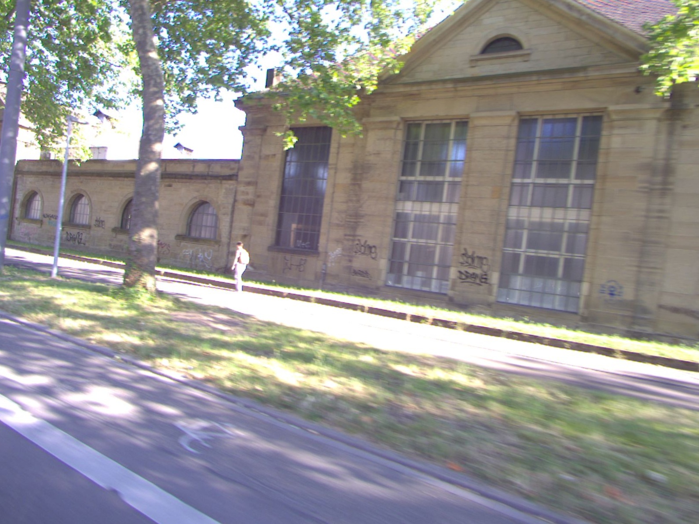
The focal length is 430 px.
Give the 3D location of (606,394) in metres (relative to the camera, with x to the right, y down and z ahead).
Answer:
(3.86, 1.94, 6.67)

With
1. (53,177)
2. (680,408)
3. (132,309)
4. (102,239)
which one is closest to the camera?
(680,408)

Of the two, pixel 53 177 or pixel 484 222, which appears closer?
pixel 484 222

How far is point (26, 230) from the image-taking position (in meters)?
28.0

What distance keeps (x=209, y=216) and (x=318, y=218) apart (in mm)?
6392

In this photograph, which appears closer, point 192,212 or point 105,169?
point 192,212

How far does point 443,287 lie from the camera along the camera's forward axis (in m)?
16.0

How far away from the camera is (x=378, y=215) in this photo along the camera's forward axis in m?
16.8

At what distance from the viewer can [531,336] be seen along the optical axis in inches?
445

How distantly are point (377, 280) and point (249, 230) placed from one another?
6767mm

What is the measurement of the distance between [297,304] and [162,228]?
40.8 ft

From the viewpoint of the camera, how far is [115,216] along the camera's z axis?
24.1 metres

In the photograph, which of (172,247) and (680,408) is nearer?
(680,408)

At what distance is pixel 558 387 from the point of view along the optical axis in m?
6.87

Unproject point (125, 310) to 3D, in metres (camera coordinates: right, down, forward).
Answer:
(-4.50, 0.94, 8.41)

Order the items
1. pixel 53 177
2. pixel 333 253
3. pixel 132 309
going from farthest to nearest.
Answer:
pixel 53 177 > pixel 333 253 > pixel 132 309

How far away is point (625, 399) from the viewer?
256 inches

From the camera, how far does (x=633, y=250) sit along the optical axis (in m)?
13.3

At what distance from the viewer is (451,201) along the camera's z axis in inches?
631

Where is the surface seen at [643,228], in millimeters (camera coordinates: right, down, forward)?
(8688, -963, 13280)

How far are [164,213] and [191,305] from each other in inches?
571

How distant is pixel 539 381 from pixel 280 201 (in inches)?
577

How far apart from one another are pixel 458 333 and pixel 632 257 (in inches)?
239
